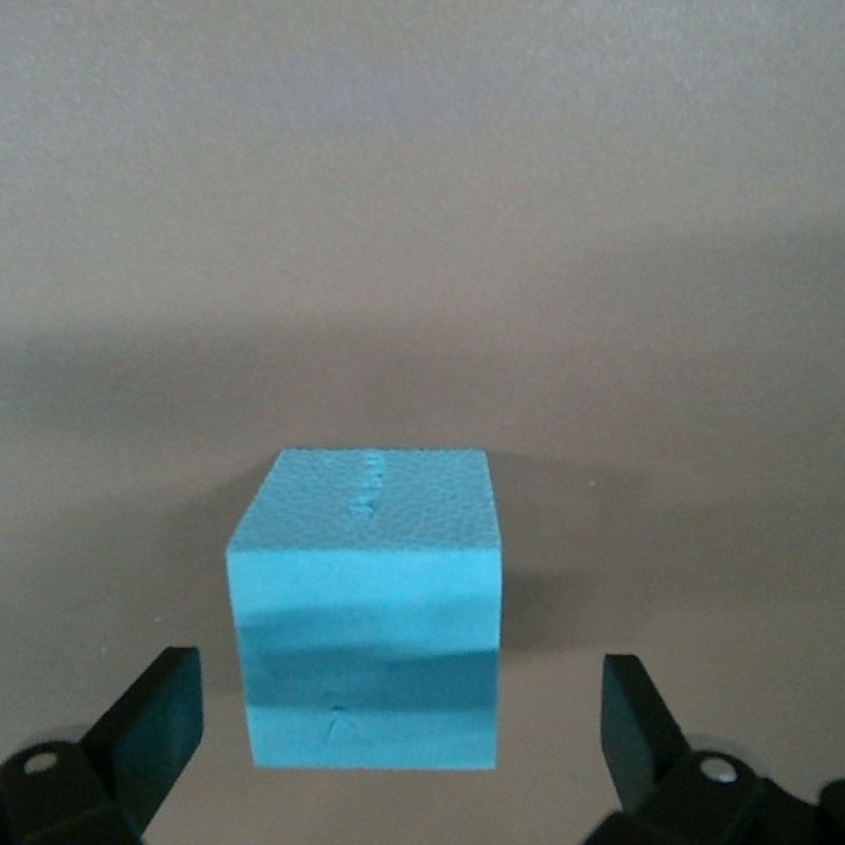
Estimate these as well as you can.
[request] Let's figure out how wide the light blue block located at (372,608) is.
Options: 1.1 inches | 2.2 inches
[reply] 2.2 inches
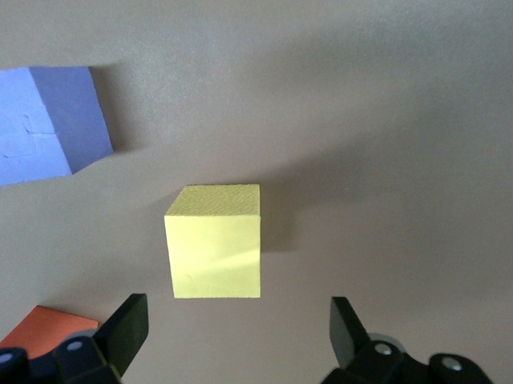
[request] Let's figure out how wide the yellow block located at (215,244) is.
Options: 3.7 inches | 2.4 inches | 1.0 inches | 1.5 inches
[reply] 2.4 inches
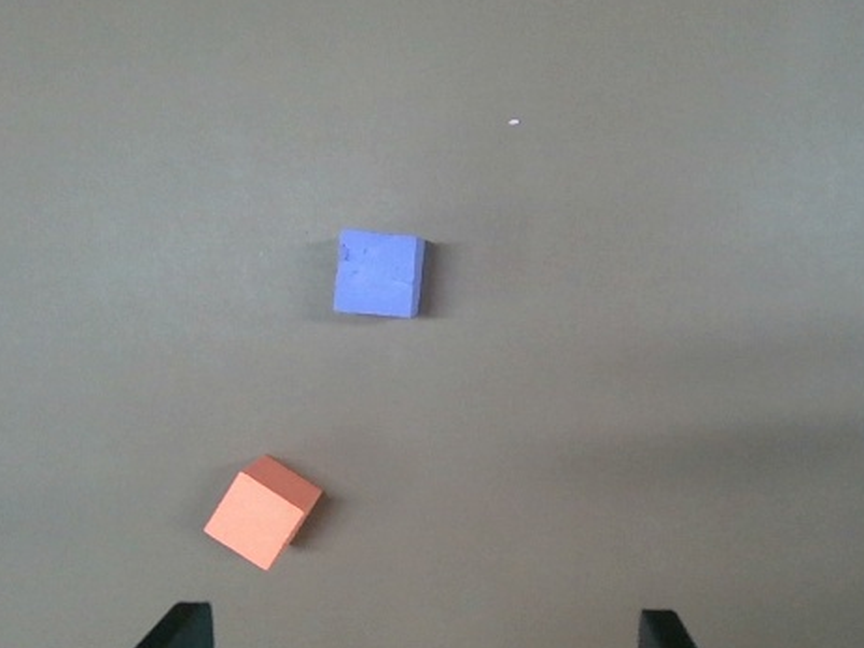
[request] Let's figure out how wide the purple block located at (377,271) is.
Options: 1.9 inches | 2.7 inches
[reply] 2.7 inches
